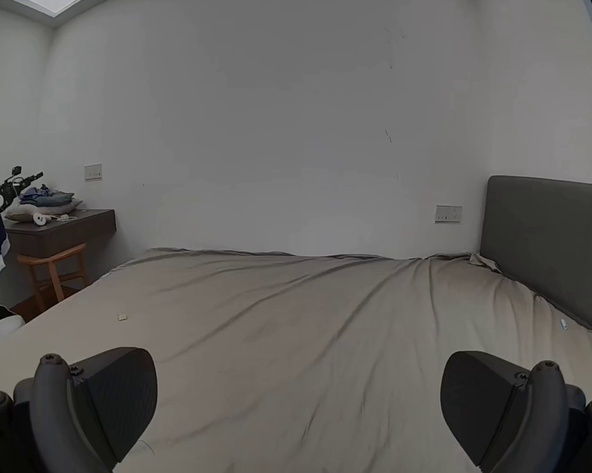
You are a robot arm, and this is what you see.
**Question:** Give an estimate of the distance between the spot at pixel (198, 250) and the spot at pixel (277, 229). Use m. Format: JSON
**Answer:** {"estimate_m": 0.476}

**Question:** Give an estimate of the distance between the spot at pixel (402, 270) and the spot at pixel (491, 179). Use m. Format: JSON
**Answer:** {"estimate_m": 0.763}

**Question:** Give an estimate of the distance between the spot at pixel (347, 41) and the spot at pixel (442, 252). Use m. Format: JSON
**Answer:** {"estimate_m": 1.280}

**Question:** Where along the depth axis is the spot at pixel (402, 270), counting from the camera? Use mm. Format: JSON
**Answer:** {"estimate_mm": 1137}

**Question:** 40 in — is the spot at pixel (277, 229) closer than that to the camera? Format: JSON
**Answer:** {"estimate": false}

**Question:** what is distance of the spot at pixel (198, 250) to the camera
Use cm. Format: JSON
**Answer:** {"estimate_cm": 139.1}

